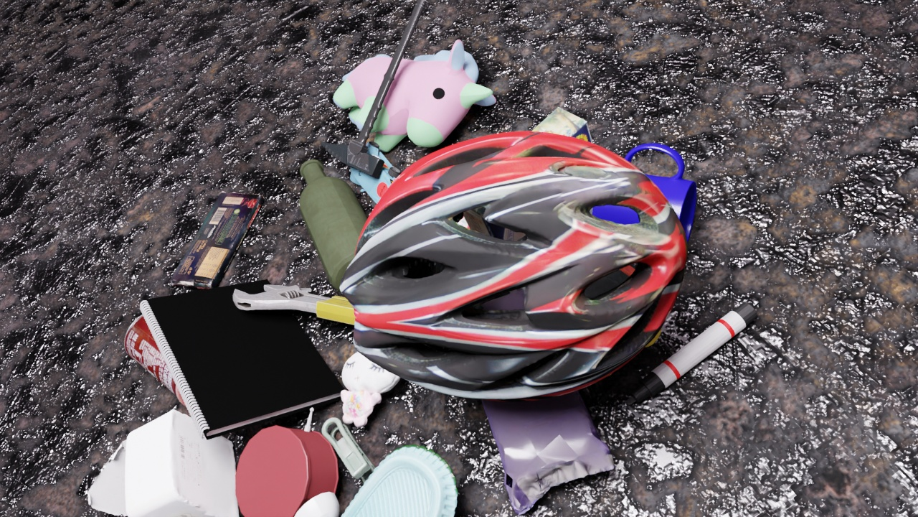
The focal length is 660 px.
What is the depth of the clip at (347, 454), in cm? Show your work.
Opposite edges: (327, 419), (367, 477)
True size ≈ 7.0 cm
Size in pixels = √((367 − 327)² + (477 − 419)²) = 70 px
Depth = focal length × true size / size in pixels = 660 × 7.0 / 70 = 66.0 cm
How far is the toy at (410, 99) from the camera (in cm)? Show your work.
Opposite edges: (351, 122), (461, 41)
True size ≈ 18.2 cm
Size in pixels = √((461 − 351)² + (122 − 41)²) = 137 px
Depth = focal length × true size / size in pixels = 660 × 18.2 / 137 = 87.7 cm
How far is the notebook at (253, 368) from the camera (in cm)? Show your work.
Opposite edges: (140, 304), (342, 388)
True size ≈ 23.7 cm
Size in pixels = √((342 − 140)² + (388 − 304)²) = 219 px
Depth = focal length × true size / size in pixels = 660 × 23.7 / 219 = 71.4 cm
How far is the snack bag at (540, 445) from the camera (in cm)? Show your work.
Opposite edges: (486, 399), (520, 513)
True size ≈ 11.1 cm
Size in pixels = √((520 − 486)² + (513 − 399)²) = 119 px
Depth = focal length × true size / size in pixels = 660 × 11.1 / 119 = 61.6 cm
